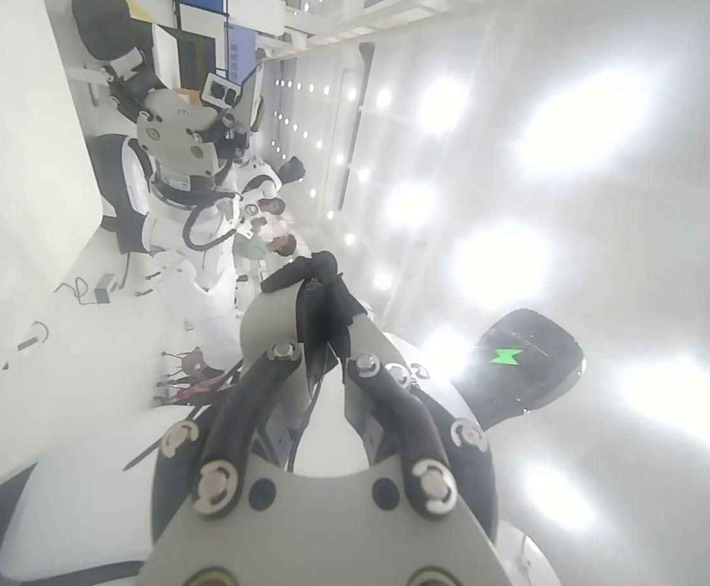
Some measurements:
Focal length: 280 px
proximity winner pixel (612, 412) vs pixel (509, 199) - pixel (612, 412)
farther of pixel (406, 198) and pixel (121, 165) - pixel (406, 198)
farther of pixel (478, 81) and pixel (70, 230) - pixel (478, 81)
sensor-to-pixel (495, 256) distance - 4.37 metres
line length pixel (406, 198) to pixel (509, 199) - 1.82 metres
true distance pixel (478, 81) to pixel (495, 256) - 2.59 metres
